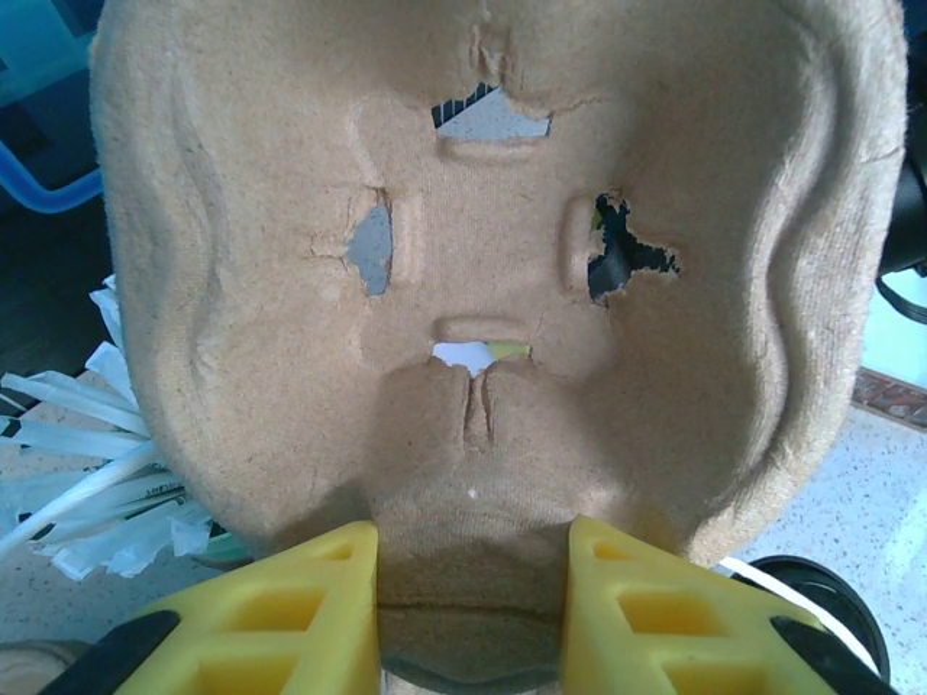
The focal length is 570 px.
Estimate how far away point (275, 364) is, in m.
0.095
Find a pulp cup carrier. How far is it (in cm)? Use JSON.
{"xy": [478, 290], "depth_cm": 11.9}
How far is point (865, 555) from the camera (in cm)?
43.1
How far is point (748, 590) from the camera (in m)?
0.069
